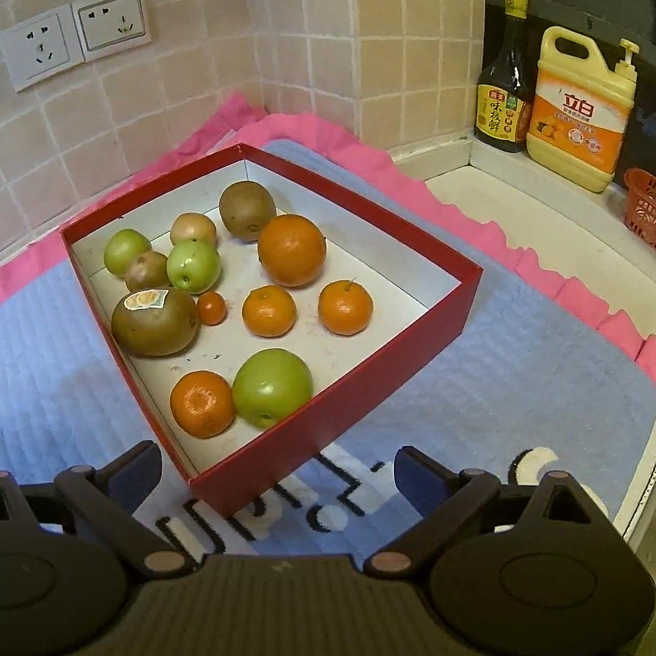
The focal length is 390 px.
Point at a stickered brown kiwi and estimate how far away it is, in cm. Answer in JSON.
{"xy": [154, 322], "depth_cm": 27.5}
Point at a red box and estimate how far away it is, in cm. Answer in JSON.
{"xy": [330, 412], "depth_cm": 22.3}
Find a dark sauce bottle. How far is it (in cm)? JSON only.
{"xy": [503, 87], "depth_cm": 41.0}
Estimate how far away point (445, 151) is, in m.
0.498
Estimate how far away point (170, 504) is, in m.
0.236
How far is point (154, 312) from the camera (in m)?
0.275
